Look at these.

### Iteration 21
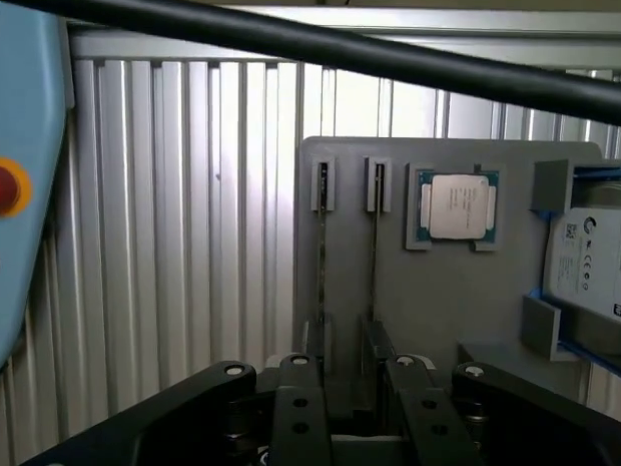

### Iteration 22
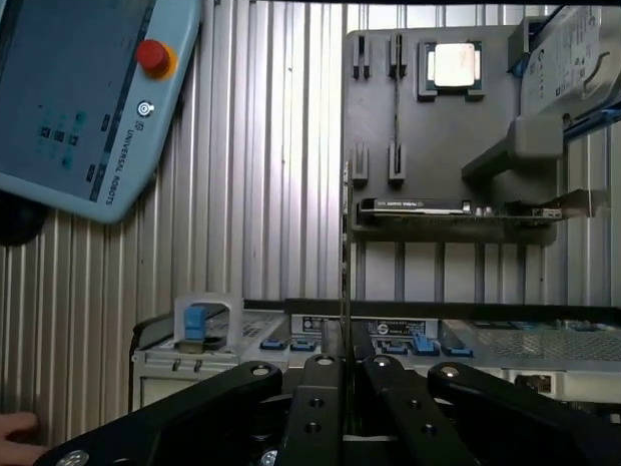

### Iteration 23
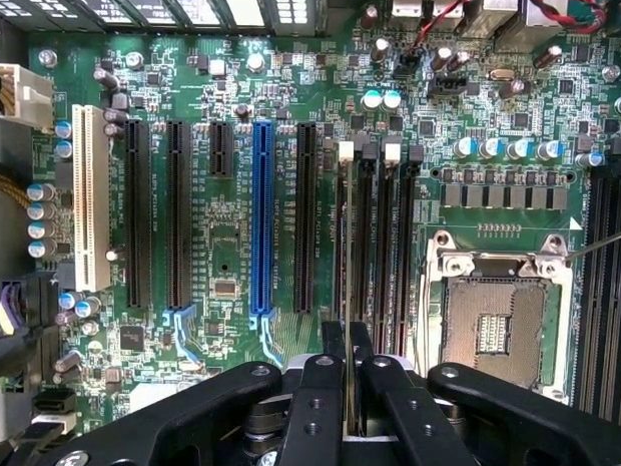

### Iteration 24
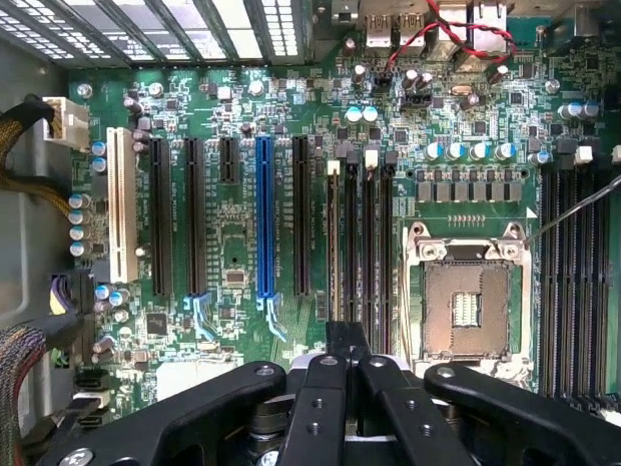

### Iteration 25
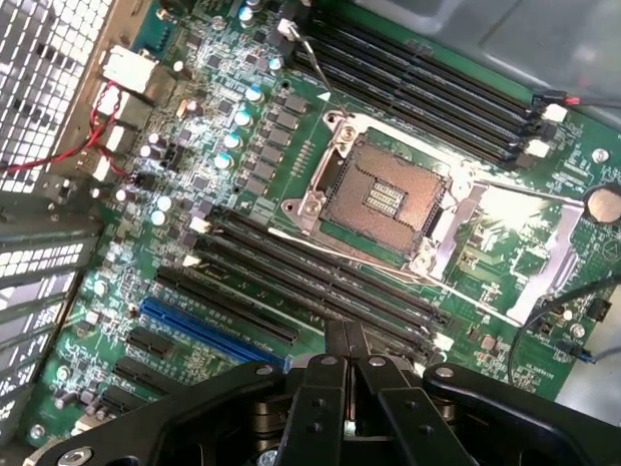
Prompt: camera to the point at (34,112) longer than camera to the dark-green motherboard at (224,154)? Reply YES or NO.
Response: NO

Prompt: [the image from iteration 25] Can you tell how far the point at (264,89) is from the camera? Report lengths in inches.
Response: 8.9 inches from the camera.

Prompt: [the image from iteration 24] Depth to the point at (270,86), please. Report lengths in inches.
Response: 9.0 inches.

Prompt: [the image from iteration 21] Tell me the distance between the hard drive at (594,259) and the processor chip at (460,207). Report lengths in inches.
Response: That's roughly 3.1 inches.

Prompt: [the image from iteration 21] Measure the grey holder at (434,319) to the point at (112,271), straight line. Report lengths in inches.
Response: About 9.3 inches.

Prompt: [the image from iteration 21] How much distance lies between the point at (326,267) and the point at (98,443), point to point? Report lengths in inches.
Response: Around 8.3 inches.

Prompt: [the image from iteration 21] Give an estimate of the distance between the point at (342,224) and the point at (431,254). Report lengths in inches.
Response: Just about 2.6 inches.

